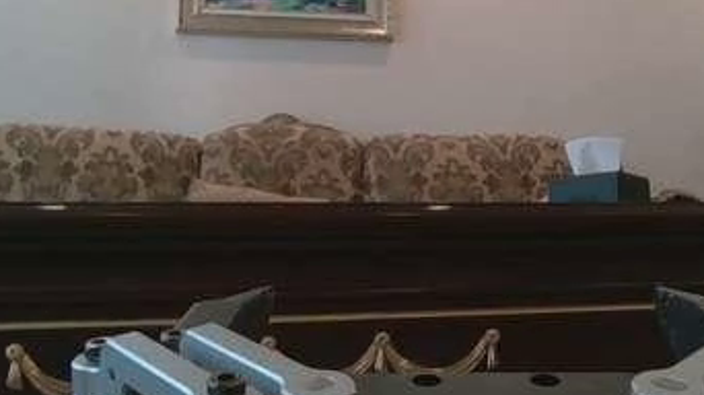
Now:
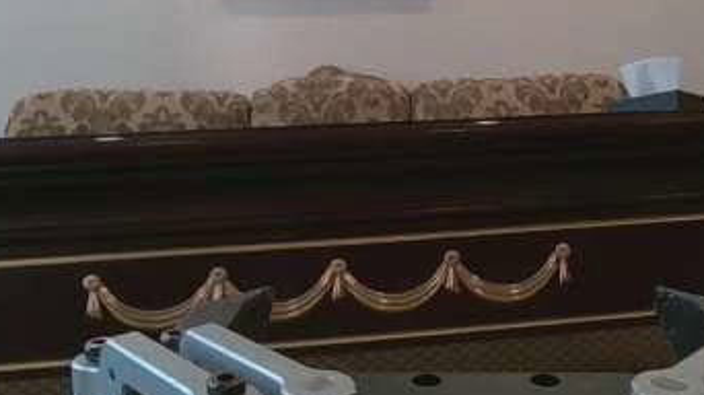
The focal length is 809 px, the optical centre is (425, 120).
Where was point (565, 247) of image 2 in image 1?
[494, 333]
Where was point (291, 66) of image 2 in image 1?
[245, 112]
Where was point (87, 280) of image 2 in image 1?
[10, 350]
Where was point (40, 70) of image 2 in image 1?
out of view
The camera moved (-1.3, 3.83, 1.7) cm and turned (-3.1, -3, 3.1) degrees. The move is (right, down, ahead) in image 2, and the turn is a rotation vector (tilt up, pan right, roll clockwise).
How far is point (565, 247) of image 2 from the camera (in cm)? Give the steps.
In image 1: (494, 333)
Lens distortion: small
Corrected for the turn = (494, 333) rotated by (3.1, 3, -3.1) degrees = (546, 283)
Parallax in y = 283 − 247 = 36 px
Pixels from centre = 283 − 120 = 163 px
Depth = (focal length × move down − pixels from centre × move ahead) / parallax = (809 × 3.83 − 163 × 1.7) / 36 = (3098.47 − 277.1) / 36 = 2821.37 / 36 = 78.4 cm
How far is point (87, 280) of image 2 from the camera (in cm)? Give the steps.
In image 1: (10, 350)
Lens distortion: small
Corrected for the turn = (10, 350) rotated by (3.1, 3, -3.1) degrees = (79, 318)
Parallax in y = 318 − 280 = 38 px
Pixels from centre = 318 − 120 = 198 px
Depth = (focal length × move down − pixels from centre × move ahead) / parallax = (809 × 3.83 − 198 × 1.7) / 38 = (3098.47 − 336.6) / 38 = 2761.87 / 38 = 72.7 cm
